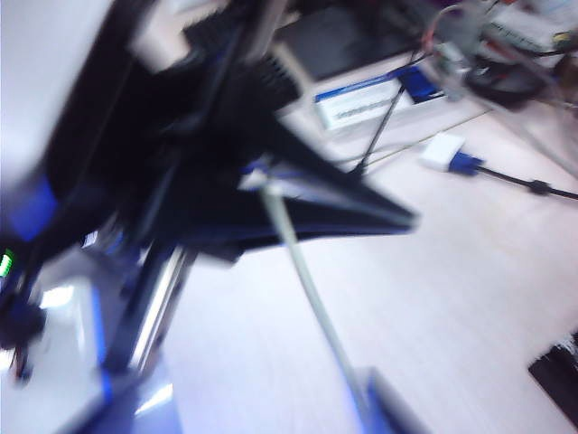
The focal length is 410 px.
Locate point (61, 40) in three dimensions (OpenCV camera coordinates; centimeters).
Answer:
(-4.5, -3.4, 7.9)

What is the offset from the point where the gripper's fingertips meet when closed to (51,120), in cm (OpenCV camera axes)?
(-4.1, -5.7, -1.1)

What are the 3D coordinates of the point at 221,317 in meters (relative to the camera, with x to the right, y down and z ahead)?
(-0.084, 0.119, 0.479)

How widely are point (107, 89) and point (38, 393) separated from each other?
473mm

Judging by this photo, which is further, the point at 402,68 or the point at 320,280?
the point at 402,68

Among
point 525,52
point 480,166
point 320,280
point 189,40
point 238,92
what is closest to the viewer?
point 238,92

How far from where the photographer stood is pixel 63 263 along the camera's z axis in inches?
22.16

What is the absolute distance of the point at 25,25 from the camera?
73 millimetres

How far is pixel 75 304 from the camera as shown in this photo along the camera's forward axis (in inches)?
20.26

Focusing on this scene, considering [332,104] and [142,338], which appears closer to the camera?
[142,338]

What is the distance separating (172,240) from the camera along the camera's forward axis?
134mm

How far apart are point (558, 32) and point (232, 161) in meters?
0.68

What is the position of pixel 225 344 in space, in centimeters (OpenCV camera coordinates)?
(-7.6, 14.3, 45.6)

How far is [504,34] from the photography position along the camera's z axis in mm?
648

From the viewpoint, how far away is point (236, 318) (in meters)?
0.47

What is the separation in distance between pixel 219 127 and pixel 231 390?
14.04 inches

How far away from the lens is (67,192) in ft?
0.34

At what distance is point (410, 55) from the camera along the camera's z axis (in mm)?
755

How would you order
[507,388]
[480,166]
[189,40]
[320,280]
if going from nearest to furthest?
[507,388]
[320,280]
[480,166]
[189,40]

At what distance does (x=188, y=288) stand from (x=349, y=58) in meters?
0.52

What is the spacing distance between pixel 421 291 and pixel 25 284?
17.59 inches

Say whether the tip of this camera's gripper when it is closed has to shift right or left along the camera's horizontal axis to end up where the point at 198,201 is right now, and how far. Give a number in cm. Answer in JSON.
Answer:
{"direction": "left", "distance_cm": 2.3}

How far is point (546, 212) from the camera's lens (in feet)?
1.65

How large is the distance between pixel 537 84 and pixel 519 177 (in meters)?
0.17

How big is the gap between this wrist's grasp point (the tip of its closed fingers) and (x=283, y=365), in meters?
0.36

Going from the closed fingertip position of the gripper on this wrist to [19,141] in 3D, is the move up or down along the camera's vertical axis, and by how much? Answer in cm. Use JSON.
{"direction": "up", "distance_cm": 5.1}

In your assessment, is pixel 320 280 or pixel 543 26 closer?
pixel 320 280
